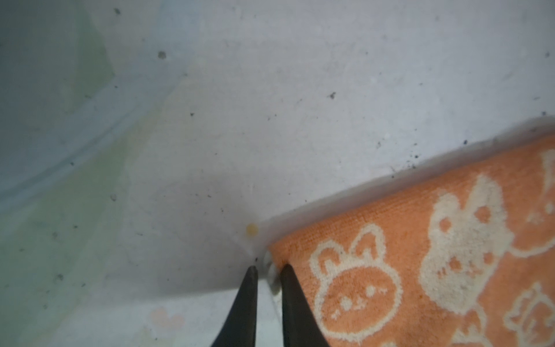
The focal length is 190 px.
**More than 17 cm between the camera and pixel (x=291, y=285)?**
no

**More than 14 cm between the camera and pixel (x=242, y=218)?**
no

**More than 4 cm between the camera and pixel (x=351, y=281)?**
yes

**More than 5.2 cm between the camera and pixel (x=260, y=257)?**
yes

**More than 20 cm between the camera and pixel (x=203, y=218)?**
no

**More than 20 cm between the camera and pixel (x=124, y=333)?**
no

